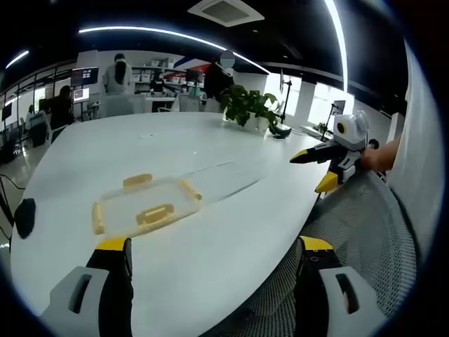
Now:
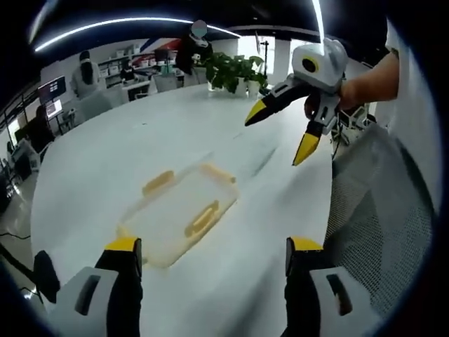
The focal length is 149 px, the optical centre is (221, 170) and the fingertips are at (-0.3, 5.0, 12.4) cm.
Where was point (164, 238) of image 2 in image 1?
[124, 221]
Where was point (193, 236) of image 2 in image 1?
[143, 225]
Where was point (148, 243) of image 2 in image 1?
[109, 219]
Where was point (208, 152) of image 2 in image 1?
[191, 171]
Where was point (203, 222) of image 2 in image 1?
[155, 217]
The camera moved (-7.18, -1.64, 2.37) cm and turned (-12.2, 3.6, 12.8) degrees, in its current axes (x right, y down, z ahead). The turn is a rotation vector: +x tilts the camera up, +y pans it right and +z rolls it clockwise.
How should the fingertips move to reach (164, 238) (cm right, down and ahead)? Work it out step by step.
Match in image 1: (124, 221)
Lens distortion: too large to triangulate
Estimated depth ≈ 17.1 cm
Right of the camera ≈ -7.5 cm
Down from the camera ≈ 8.9 cm
Offset = (right, down, depth) − fingertips = (-7.5, 8.9, 17.1) − (-0.3, 5.0, 12.4) = (-7.2, 3.9, 4.7) cm
Between the fingers? no
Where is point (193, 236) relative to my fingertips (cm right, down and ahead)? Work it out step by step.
Match in image 1: (143, 225)
Lens distortion: too large to triangulate
Estimated depth ≈ 16.7 cm
Right of the camera ≈ -3.4 cm
Down from the camera ≈ 8.0 cm
Offset = (right, down, depth) − fingertips = (-3.4, 8.0, 16.7) − (-0.3, 5.0, 12.4) = (-3.1, 3.0, 4.3) cm
Between the fingers? no
